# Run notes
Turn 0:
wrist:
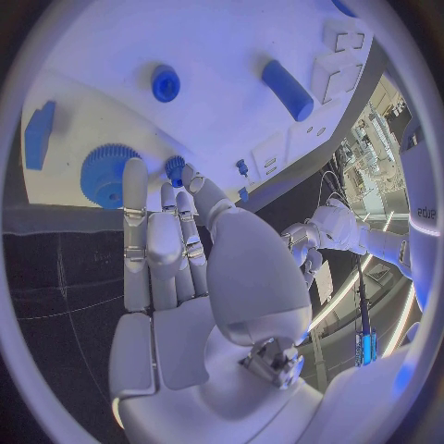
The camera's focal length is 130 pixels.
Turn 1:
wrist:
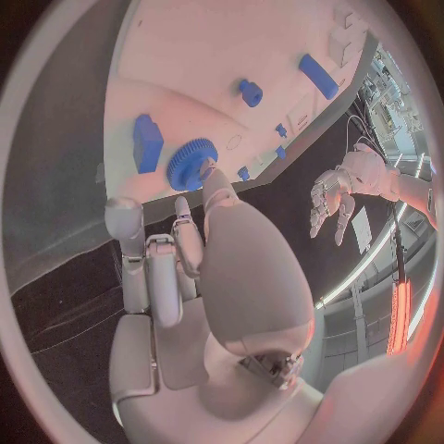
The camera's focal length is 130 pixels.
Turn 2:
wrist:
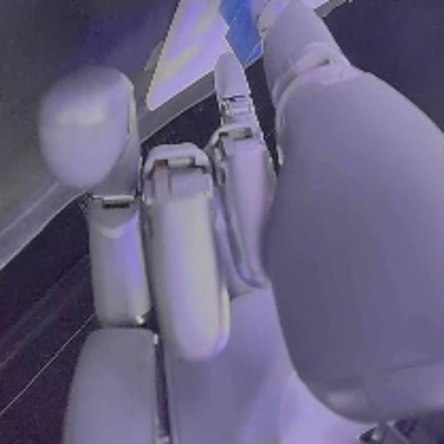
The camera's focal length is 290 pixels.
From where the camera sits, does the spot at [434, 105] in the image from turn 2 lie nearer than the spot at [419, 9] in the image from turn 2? No.
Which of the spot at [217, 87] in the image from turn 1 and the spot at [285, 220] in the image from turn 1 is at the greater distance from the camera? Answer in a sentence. The farther one is the spot at [285, 220] in the image from turn 1.
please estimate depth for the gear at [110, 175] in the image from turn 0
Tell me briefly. Estimated at 3.1 inches.
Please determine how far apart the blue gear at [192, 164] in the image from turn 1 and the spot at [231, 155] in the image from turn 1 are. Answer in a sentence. The distance is about 3.4 inches.
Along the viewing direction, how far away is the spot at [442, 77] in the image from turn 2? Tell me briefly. About 30.7 inches from the camera.
